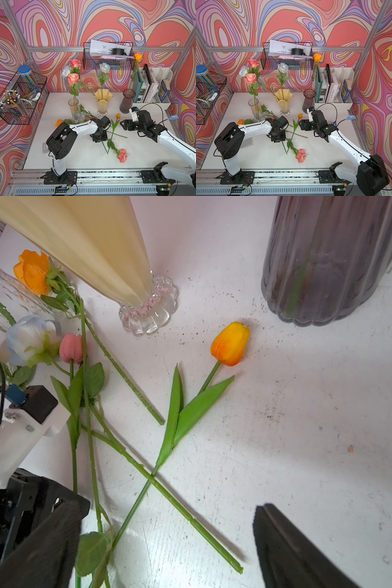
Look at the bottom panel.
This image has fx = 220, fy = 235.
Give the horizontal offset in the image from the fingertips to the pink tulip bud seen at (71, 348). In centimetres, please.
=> With respect to the gripper tips, the lateral displacement of the pink tulip bud seen at (71, 348) is 15 centimetres to the left.
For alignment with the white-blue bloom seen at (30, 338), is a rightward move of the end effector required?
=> no
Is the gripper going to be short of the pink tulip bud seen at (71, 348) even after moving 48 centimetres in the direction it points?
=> no
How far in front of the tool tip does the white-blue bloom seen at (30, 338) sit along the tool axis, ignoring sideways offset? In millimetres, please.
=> Projected onto the approach axis, the distance from the fingertips to the white-blue bloom seen at (30, 338) comes to 264 millimetres.
